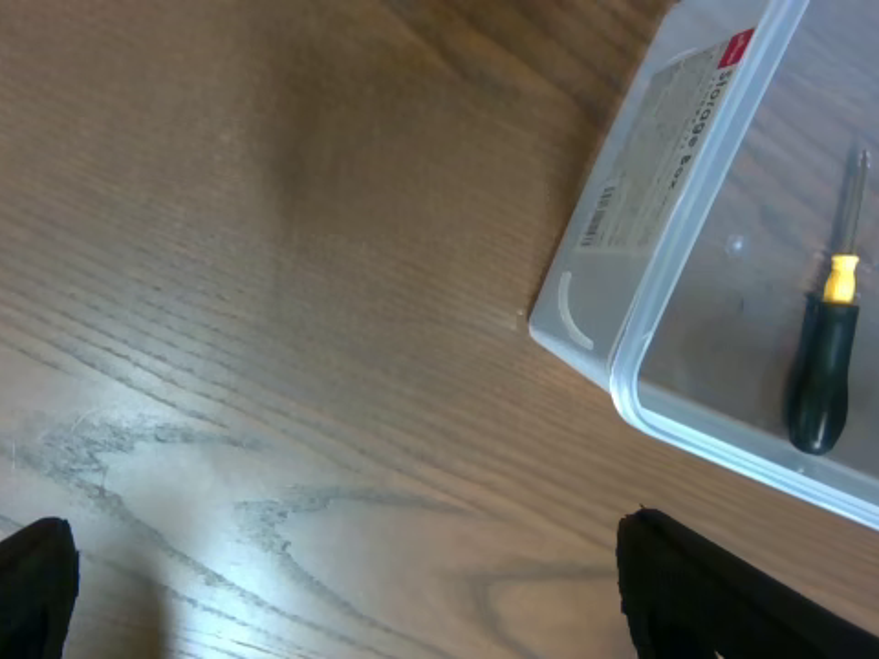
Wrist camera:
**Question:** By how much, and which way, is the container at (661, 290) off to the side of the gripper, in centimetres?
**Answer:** That's 9.0 centimetres right.

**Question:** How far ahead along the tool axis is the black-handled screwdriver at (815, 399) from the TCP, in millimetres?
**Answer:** Close to 179 millimetres.

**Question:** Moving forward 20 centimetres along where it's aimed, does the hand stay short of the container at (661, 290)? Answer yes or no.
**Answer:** No

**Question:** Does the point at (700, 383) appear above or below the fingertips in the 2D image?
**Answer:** The point at (700, 383) appears above the fingertips in the 2D image.

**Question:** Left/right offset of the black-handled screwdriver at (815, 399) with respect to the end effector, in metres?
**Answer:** Maybe 0.224 metres right.

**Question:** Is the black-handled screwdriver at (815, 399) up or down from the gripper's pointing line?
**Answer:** Go down.

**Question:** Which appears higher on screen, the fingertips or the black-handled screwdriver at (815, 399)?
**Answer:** The black-handled screwdriver at (815, 399) is higher in the image.

